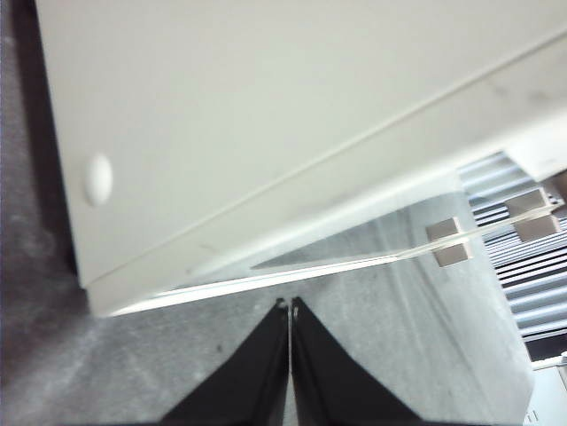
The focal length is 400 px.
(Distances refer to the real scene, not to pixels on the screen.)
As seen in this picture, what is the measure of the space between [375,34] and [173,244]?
8.2 centimetres

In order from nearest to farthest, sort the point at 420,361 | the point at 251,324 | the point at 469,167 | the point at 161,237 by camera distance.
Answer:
1. the point at 469,167
2. the point at 161,237
3. the point at 251,324
4. the point at 420,361

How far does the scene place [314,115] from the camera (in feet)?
0.31

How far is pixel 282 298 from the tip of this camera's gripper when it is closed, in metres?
0.17

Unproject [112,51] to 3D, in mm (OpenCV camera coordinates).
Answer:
(-64, -59, 147)

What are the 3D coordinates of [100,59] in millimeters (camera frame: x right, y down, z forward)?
(-71, -58, 152)

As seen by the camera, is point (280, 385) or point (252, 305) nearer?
point (280, 385)

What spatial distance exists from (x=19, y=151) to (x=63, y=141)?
0.04 m

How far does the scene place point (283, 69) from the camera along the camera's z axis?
3.96 inches

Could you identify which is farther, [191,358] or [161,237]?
[191,358]

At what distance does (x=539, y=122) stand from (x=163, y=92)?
0.10 meters

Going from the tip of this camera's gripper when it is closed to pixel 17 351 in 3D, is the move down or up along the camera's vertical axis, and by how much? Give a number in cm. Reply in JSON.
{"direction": "down", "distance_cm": 2.4}

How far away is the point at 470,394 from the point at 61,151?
53.2 cm

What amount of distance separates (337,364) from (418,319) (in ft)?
1.39

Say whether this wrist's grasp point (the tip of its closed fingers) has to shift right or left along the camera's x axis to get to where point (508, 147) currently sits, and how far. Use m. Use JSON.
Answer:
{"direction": "right", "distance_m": 0.041}

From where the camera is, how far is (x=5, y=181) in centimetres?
17.8

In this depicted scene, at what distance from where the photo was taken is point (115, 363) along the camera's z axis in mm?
185

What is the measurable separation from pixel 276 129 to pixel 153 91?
5.4 cm

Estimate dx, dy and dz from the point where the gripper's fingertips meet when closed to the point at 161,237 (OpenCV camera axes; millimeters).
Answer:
(-41, -22, 4)

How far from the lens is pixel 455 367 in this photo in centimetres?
50.2

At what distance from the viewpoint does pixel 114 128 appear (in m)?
0.14

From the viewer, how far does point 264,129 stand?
10.4cm

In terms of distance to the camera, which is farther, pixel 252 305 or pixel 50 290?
pixel 252 305

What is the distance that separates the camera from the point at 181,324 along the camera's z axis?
219 millimetres

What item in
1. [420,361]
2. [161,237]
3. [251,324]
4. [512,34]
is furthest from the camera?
[420,361]

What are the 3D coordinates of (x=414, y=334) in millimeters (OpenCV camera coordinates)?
(136, 133, 444)

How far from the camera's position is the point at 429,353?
0.46 metres
